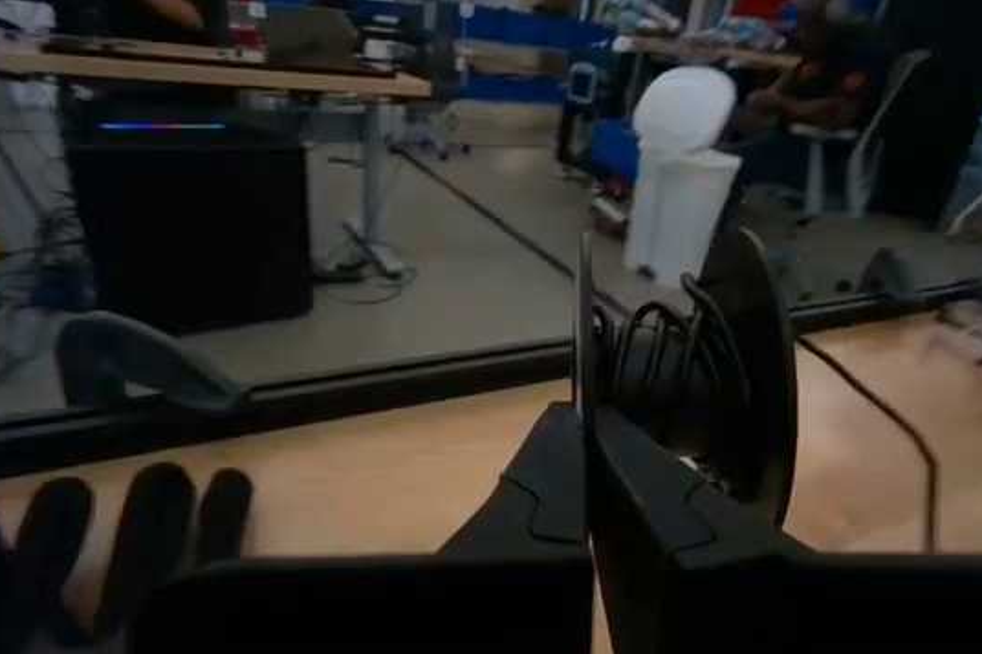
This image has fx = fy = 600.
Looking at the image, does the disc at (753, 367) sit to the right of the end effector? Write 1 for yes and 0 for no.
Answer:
1
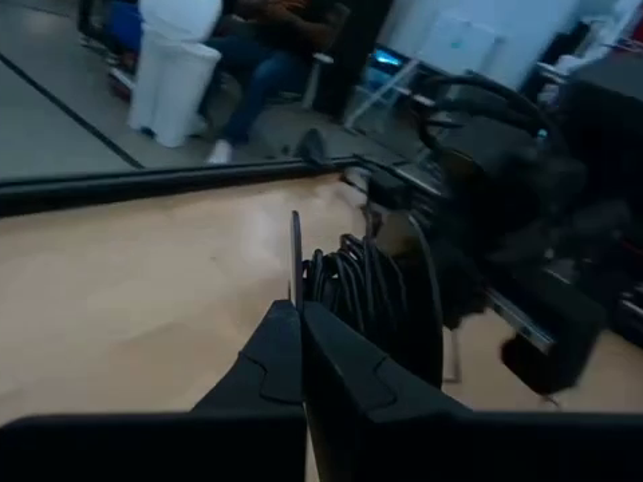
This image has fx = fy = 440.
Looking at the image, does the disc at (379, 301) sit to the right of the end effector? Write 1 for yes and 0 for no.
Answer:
1
